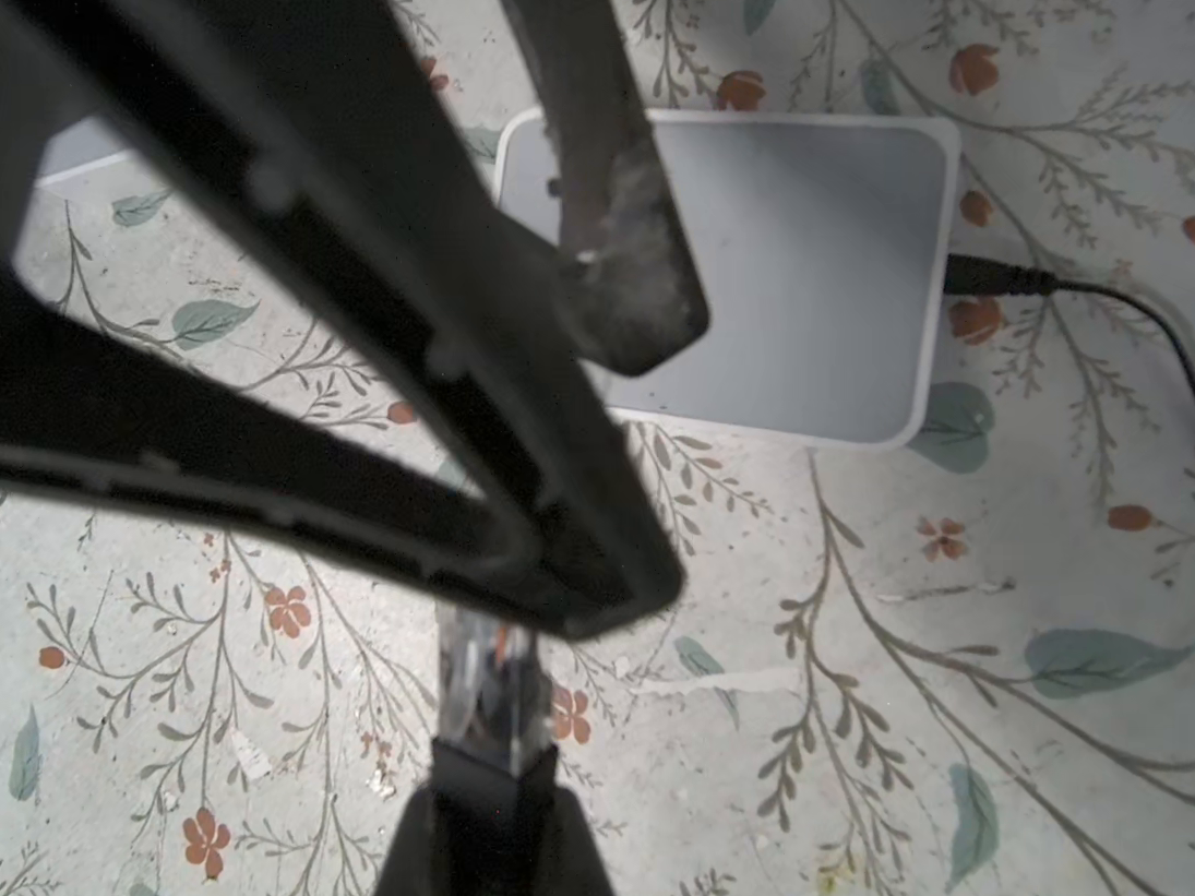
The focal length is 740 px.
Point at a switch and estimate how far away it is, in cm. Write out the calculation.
Location: (815, 303)
Endpoints: (752, 429), (795, 115)
Apparent size = √((795 - 752)² + (429 - 115)²) = 317 px
True size ≈ 6.8 cm
Distance = focal length · true size / apparent size = 740 · 6.8 / 317 = 15.9 cm
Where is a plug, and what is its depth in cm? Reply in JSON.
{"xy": [493, 680], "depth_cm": 8.1}
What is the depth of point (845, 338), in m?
0.163
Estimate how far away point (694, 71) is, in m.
0.195
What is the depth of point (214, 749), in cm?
22.8
